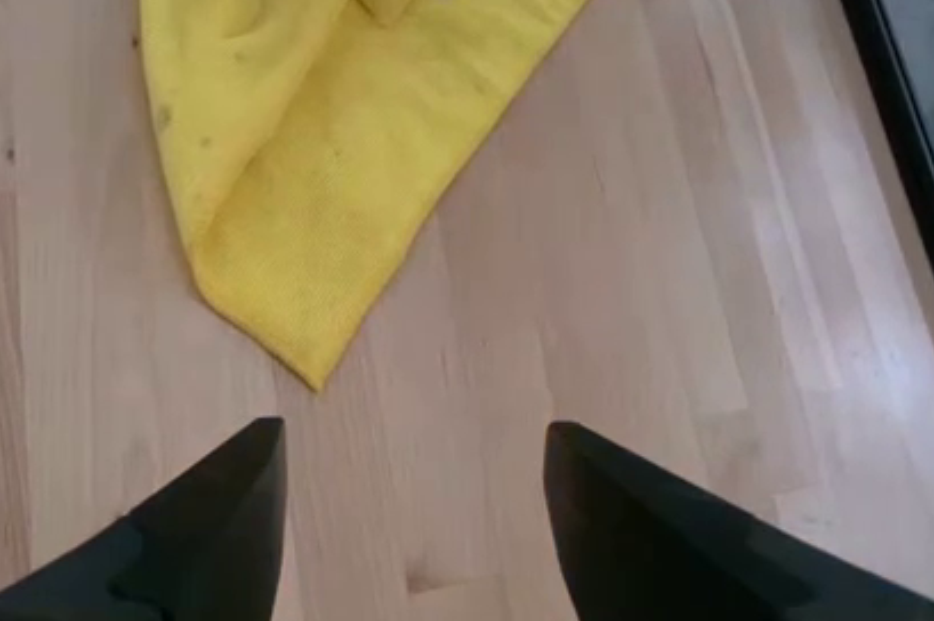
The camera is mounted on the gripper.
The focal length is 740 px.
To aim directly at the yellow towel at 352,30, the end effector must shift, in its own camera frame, up.
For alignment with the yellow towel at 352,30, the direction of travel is left.
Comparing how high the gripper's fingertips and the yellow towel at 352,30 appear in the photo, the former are lower.
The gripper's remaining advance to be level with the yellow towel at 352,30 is 30.2 centimeters.
